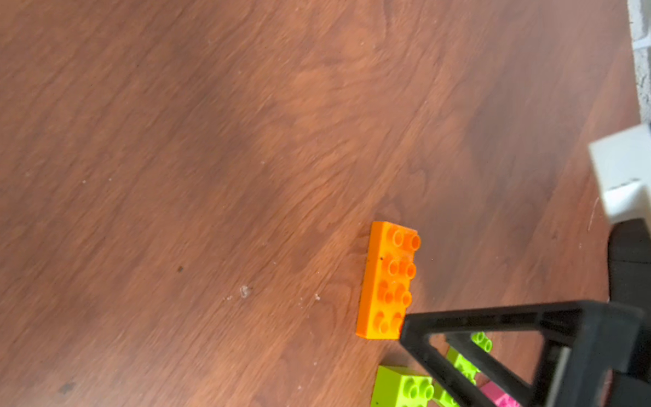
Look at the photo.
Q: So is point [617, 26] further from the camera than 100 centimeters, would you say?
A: no
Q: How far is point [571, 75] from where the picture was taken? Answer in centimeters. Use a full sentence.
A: The range from the camera to point [571, 75] is 40.7 centimeters.
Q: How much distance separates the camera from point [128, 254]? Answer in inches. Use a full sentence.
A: The z-distance from the camera to point [128, 254] is 5.3 inches.
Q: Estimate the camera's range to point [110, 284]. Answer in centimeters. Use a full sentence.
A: From where the picture was taken, point [110, 284] is about 13.1 centimeters away.
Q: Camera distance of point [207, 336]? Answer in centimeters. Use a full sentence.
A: Along the camera's viewing axis, point [207, 336] is 15.5 centimeters out.
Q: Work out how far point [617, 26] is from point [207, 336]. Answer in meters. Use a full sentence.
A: The actual distance between point [617, 26] and point [207, 336] is close to 0.546 meters.
